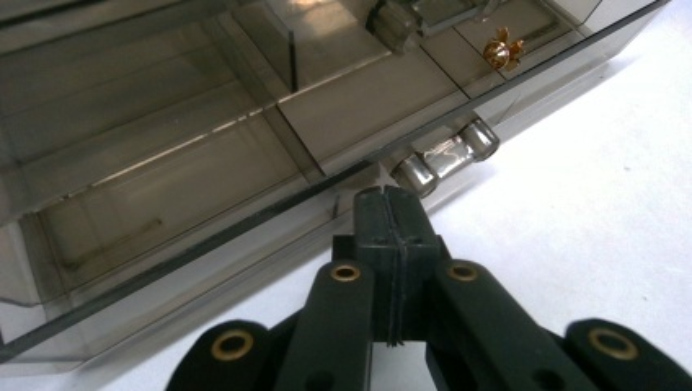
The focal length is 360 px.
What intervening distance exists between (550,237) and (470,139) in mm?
53

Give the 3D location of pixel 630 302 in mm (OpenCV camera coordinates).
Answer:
(91, 34, 113)

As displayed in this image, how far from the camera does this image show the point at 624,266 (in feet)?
0.39

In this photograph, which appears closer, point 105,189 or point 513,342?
point 513,342

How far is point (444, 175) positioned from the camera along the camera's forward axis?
0.304 feet

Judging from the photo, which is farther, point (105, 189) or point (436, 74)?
point (436, 74)

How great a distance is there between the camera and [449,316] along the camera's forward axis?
62mm

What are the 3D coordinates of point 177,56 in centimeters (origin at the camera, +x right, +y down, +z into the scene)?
(-6.6, -5.4, 13.6)

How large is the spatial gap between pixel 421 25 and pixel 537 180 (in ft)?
0.26

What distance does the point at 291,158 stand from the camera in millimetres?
121

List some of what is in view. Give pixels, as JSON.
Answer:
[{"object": "small clear cylindrical drawer handle", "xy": [448, 152]}]

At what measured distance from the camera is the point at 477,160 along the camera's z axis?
0.10m

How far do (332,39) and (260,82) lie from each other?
64mm

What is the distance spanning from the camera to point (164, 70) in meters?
0.13

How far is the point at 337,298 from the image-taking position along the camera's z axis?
6.2 centimetres

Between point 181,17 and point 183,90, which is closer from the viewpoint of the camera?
point 181,17

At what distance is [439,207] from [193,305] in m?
0.08

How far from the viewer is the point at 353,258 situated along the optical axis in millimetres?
76
